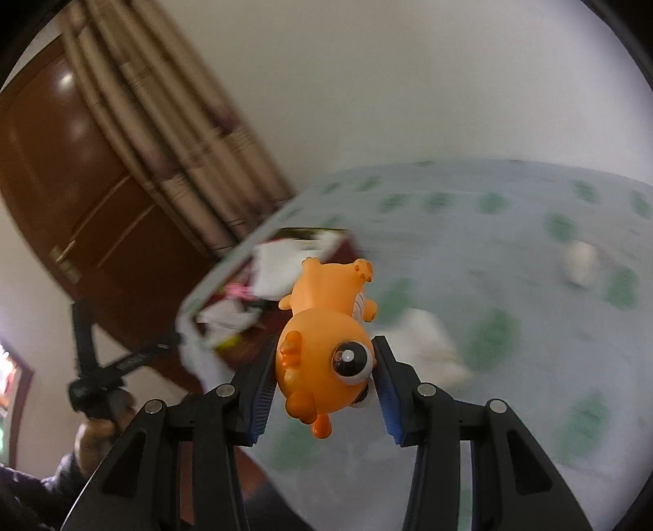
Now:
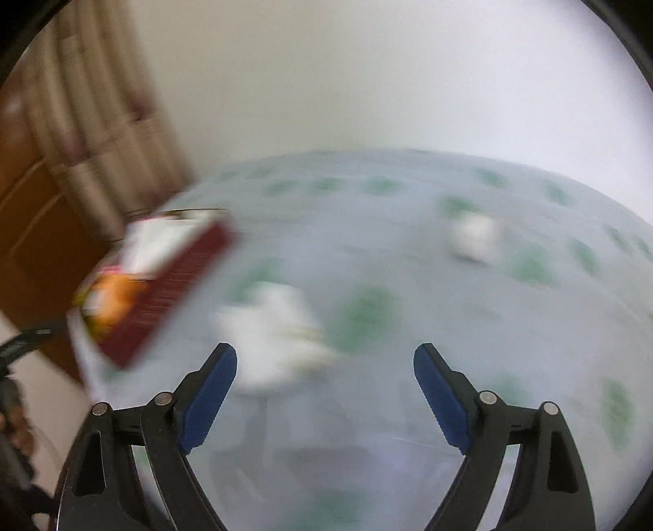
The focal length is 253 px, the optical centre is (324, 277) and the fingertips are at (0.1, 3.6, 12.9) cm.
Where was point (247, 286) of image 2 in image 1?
[388, 309]
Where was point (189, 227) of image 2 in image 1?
[317, 251]
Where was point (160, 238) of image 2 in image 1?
[288, 260]
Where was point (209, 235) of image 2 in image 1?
[338, 257]
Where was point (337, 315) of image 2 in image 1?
[469, 337]
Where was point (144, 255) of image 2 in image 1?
[273, 277]
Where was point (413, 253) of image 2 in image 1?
[529, 277]
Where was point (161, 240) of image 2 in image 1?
[290, 263]
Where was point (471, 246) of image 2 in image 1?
[581, 274]
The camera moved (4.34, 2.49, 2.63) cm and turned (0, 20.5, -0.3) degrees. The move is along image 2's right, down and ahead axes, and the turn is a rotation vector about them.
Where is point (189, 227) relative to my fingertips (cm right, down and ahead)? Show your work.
Match in image 1: (317, 251)
Lens distortion: too large to triangulate
Estimated depth ~ 26.6 cm
Right of the camera ~ -16.1 cm
Down from the camera ~ -5.9 cm
Offset = (right, down, depth) - fingertips = (-16.1, -5.9, 26.6) - (0.1, 3.6, 12.9) = (-16.2, -9.5, 13.7) cm
Between the fingers? no
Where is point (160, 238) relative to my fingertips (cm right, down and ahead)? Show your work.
Match in image 1: (288, 260)
Lens distortion: too large to triangulate
Estimated depth ~ 26.0 cm
Right of the camera ~ -20.2 cm
Down from the camera ~ -4.8 cm
Offset = (right, down, depth) - fingertips = (-20.2, -4.8, 26.0) - (0.1, 3.6, 12.9) = (-20.3, -8.4, 13.1) cm
Between the fingers? no
